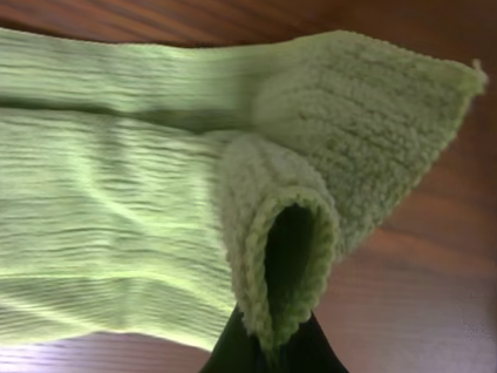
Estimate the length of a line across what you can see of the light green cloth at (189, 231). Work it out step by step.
True size ≈ 14.2 cm
Edge pixels: (189, 49), (189, 344)
Apparent size = 344 - 49 = 295 px
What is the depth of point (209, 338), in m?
0.19
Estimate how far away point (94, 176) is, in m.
0.16
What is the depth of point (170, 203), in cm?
17.0
